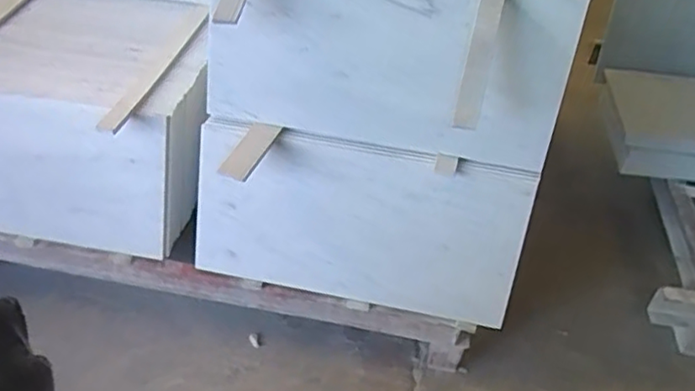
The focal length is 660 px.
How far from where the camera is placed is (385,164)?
1154 millimetres

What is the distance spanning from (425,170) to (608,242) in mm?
552

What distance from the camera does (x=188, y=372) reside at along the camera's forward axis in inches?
51.91

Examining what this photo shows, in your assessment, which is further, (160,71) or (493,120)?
(160,71)

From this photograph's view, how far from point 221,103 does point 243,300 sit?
1.375ft

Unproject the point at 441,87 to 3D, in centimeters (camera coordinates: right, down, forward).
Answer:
(15.7, -18.1, 109.4)

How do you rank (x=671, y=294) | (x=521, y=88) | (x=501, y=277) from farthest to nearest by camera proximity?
(x=671, y=294), (x=501, y=277), (x=521, y=88)

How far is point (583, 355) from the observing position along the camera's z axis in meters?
1.39

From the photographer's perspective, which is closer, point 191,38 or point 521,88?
point 521,88

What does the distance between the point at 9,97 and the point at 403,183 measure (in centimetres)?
75.8

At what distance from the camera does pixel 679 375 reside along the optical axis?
53.44 inches

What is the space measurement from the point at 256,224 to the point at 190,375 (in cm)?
34.4

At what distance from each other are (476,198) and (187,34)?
66.3 centimetres

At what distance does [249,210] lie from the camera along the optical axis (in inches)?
48.92

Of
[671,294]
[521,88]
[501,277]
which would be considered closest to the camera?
[521,88]

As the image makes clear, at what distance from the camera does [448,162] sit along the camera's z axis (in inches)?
44.32

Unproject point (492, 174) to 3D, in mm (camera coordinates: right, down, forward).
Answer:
(247, -36, 1121)

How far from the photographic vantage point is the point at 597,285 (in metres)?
1.43

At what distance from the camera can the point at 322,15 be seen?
1.06 meters

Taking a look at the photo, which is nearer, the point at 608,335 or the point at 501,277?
the point at 501,277

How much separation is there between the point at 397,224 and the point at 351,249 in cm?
10.1

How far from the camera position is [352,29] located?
106.6 centimetres

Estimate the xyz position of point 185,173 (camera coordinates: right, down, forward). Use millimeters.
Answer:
(-315, -42, 1264)
